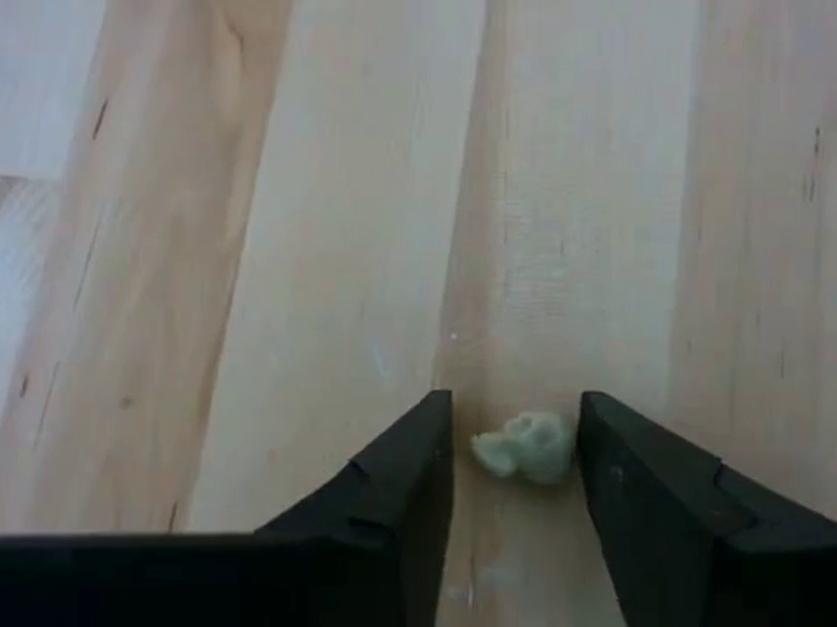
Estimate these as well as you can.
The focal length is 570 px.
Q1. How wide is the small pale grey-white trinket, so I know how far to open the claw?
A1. roughly 1 cm

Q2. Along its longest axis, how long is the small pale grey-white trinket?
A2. roughly 2 cm

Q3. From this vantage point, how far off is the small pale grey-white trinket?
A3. roughly 10 cm

